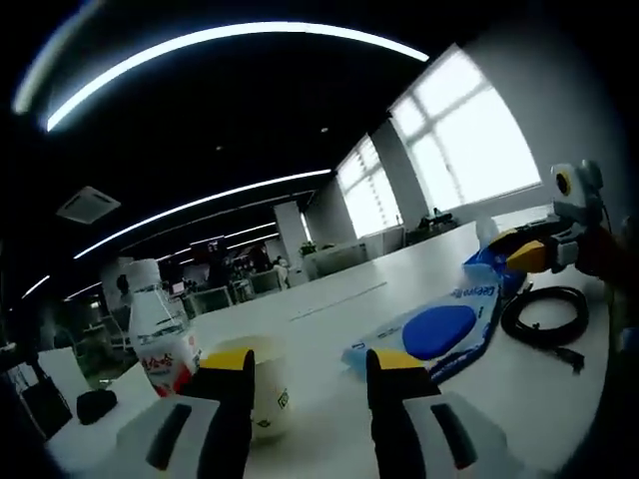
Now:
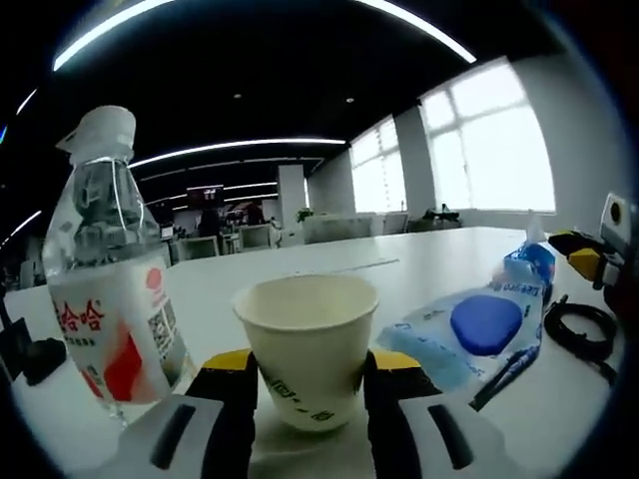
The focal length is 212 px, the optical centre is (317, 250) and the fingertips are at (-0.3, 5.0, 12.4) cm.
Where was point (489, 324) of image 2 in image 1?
[436, 332]
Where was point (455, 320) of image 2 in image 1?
[405, 334]
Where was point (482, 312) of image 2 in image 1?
[432, 323]
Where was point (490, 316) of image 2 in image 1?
[440, 325]
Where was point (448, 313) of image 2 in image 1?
[402, 329]
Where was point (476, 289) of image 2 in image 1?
[438, 300]
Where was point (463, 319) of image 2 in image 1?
[412, 332]
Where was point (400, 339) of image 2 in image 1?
[356, 358]
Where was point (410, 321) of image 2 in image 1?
[366, 341]
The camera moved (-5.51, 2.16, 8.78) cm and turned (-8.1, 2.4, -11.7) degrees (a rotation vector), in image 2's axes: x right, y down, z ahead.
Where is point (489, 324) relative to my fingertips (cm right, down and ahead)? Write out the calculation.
Match in image 1: (436, 332)
Lens distortion: too large to triangulate
Depth by eye ≈ 14.8 cm
Right of the camera ≈ 17.2 cm
Down from the camera ≈ 7.4 cm
Offset = (right, down, depth) − fingertips = (17.2, 7.4, 14.8) − (-0.3, 5.0, 12.4) = (17.5, 2.4, 2.4) cm
Between the fingers? no
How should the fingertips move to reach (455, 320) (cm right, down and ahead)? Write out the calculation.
Match in image 1: (405, 334)
Lens distortion: too large to triangulate
Depth by eye ≈ 17.0 cm
Right of the camera ≈ 13.9 cm
Down from the camera ≈ 7.0 cm
Offset = (right, down, depth) − fingertips = (13.9, 7.0, 17.0) − (-0.3, 5.0, 12.4) = (14.2, 2.0, 4.6) cm
Between the fingers? no
